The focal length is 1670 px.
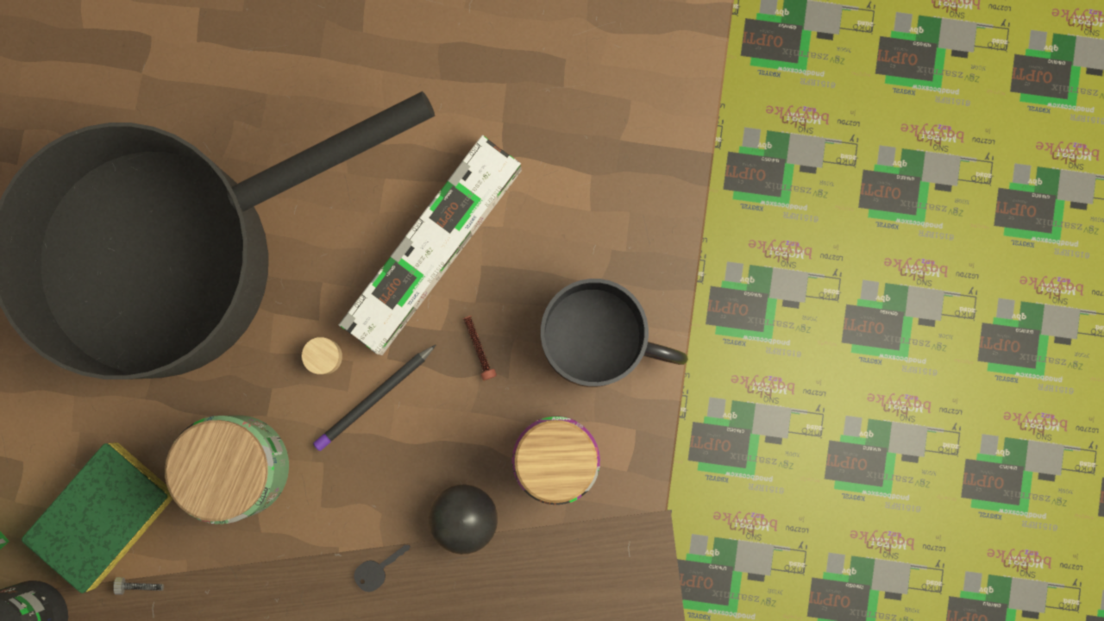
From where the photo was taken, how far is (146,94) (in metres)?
1.41

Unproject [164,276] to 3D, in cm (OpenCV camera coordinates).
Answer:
(-32.5, -2.9, 140.0)

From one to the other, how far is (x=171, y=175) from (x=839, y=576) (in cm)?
126.1

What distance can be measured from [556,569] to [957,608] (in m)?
1.10

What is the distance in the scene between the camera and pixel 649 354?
1.37 meters

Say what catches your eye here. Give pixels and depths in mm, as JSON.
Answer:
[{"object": "box", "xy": [431, 246], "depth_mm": 1361}, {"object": "bolt", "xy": [124, 586], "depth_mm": 1378}]

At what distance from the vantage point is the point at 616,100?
4.631 ft

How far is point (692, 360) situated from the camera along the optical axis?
233.7 cm

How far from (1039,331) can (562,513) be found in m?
1.17

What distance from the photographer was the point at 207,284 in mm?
1399

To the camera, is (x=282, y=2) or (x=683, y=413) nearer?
(x=282, y=2)

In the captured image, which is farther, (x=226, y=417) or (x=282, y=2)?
(x=282, y=2)

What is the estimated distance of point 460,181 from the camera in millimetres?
1364

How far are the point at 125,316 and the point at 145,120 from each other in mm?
167

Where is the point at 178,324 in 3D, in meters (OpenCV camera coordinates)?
(-0.313, 0.012, 1.397)

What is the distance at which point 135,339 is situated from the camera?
4.582 ft

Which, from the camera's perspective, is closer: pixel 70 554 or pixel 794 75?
pixel 70 554

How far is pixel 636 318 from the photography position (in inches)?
54.43
